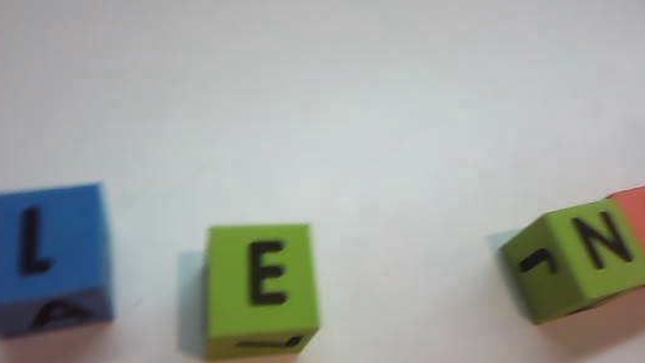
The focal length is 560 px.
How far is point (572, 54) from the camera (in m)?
0.463
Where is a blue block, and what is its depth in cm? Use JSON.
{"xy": [41, 240], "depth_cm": 24.5}
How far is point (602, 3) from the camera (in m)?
0.507
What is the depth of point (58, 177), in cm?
31.3
